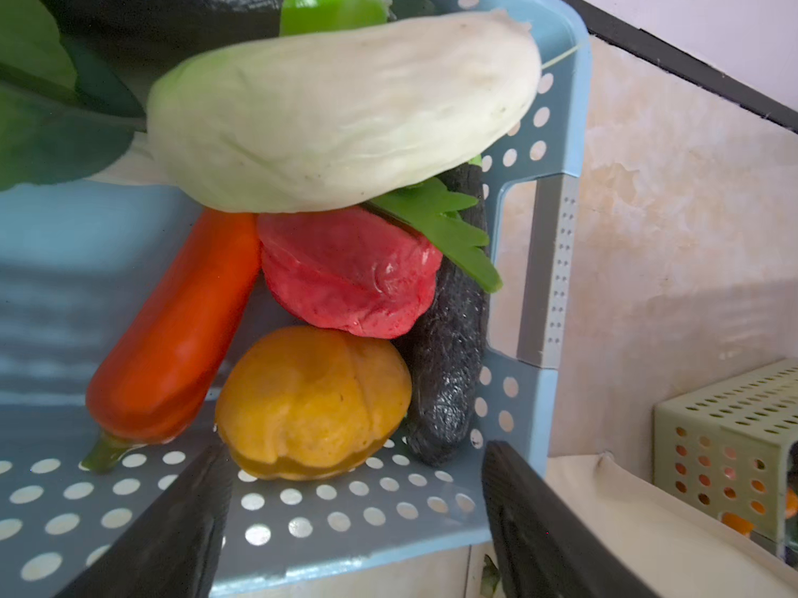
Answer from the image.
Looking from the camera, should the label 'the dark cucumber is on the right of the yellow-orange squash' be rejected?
No
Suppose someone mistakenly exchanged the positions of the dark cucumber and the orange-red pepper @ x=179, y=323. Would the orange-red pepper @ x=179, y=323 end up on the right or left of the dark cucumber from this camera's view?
Right
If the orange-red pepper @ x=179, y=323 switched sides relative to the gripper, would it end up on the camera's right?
Yes
